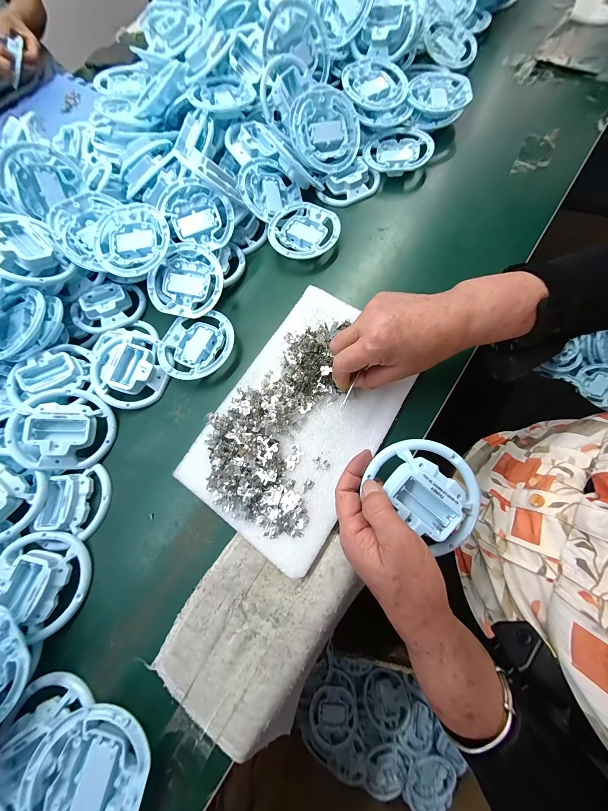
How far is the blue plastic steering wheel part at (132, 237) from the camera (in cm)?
36.7
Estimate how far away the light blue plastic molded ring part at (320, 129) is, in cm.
41.8
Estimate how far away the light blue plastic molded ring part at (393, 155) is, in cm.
43.3
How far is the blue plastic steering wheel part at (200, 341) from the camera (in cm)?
36.3
